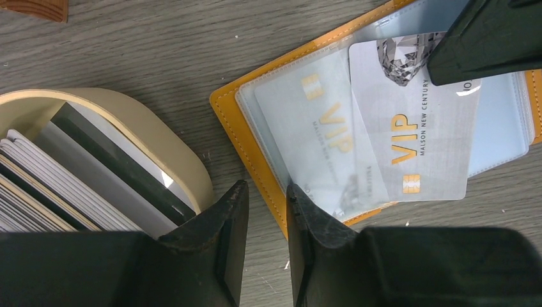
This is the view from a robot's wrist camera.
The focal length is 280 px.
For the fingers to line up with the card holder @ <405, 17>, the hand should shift 0.07 m to the right.
